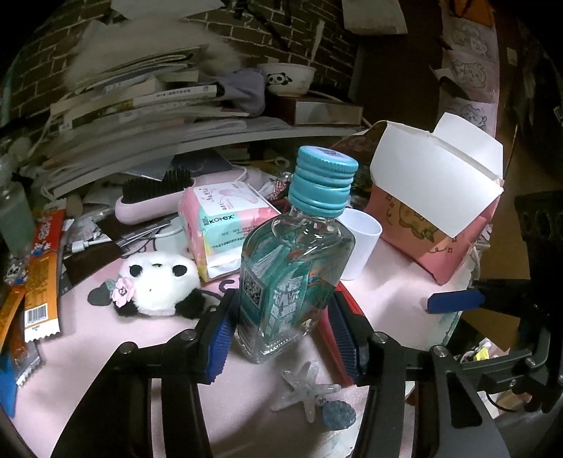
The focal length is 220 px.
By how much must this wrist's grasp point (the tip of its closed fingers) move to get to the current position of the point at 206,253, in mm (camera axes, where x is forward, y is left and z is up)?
(8, 50, 26)

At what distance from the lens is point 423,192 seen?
0.540ft

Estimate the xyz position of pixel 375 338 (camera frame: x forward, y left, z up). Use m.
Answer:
(0.075, -0.038, -0.040)

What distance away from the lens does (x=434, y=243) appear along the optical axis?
203 mm

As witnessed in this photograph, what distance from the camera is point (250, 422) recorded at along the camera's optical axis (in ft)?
0.28

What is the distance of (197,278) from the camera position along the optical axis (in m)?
0.14

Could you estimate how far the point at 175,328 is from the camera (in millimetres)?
122

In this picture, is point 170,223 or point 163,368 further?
point 170,223

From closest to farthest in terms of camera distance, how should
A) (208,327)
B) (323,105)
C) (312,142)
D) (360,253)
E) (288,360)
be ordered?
(208,327) → (288,360) → (360,253) → (323,105) → (312,142)

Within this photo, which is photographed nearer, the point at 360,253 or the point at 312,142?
the point at 360,253

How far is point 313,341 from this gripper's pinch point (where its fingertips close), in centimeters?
4.1

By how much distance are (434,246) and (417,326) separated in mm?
103

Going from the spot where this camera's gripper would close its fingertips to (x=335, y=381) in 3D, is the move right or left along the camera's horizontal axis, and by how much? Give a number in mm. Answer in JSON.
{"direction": "right", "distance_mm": 34}

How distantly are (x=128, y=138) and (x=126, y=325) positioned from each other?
0.730ft

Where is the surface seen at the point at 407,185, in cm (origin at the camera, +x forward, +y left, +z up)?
(17.9, -12.3, 5.3)

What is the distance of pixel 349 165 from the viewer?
62 mm

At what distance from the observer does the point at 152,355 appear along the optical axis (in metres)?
0.06

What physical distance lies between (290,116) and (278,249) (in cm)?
32.9

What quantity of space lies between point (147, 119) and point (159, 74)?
0.09 m

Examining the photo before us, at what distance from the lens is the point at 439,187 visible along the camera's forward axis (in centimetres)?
15.2

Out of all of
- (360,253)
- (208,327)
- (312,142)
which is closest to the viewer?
(208,327)

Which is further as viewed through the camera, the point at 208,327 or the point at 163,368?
the point at 208,327

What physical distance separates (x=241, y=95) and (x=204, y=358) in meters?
0.36

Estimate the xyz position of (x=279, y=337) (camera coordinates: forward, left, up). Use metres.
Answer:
(0.106, 0.001, -0.051)

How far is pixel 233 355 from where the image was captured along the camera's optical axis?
4.62 inches

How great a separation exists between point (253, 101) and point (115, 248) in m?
0.31

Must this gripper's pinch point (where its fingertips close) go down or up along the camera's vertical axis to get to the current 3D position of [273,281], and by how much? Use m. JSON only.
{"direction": "up", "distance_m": 0.021}
